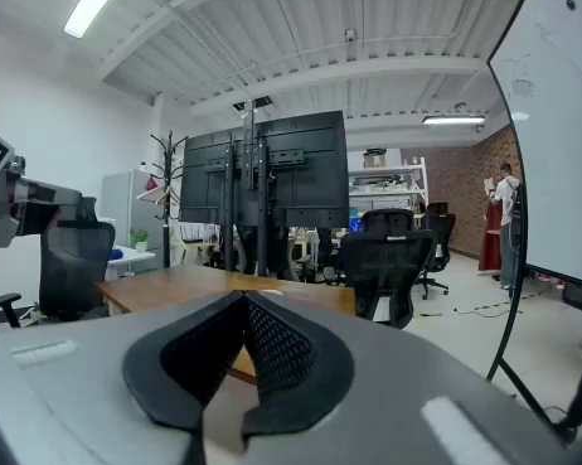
the spot at (102, 67) observed depth (cm) = 89
the spot at (158, 295) observed depth (cm) = 61
the spot at (155, 237) observed depth (cm) = 160
the spot at (195, 204) observed depth (cm) = 119
the spot at (211, 92) observed depth (cm) = 217
